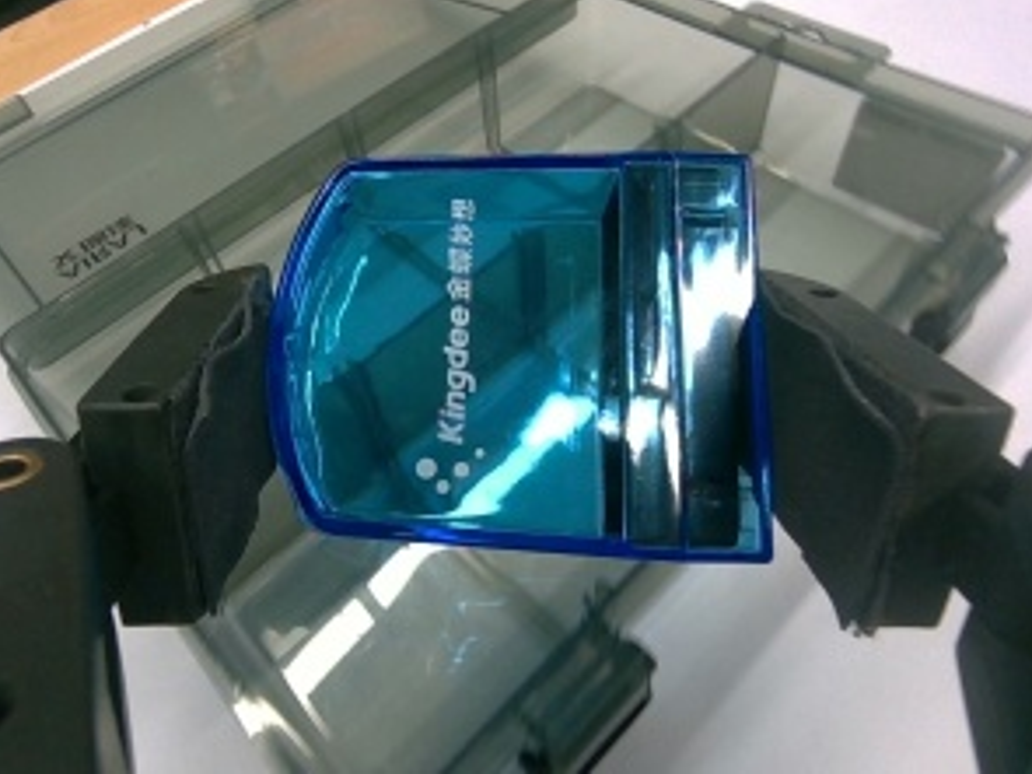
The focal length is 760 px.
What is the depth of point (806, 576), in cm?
15.4
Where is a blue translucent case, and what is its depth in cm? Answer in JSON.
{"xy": [519, 351], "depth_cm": 9.8}
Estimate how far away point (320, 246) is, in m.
0.105
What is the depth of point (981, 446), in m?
0.073
